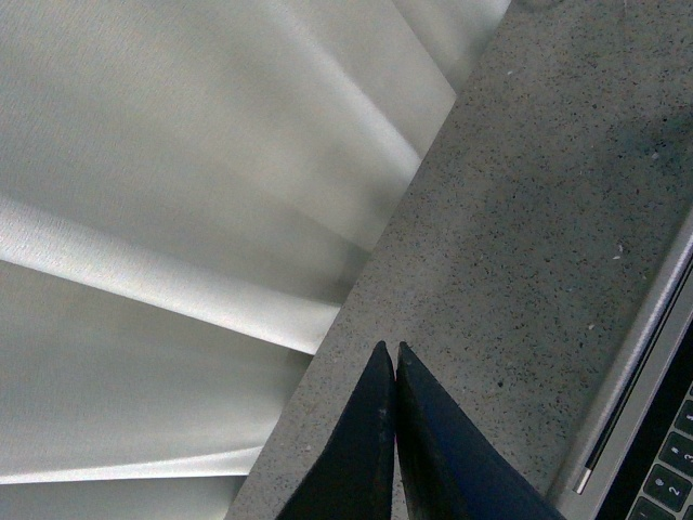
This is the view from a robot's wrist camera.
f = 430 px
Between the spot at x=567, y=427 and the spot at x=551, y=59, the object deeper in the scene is the spot at x=551, y=59.
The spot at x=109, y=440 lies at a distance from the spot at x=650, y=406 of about thirty-two centimetres.
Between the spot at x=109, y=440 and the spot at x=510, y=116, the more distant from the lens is the spot at x=510, y=116.
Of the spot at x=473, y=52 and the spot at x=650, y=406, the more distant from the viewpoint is the spot at x=473, y=52.
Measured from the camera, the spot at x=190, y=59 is twenty-six centimetres away.
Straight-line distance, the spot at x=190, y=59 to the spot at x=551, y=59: twenty-eight centimetres.
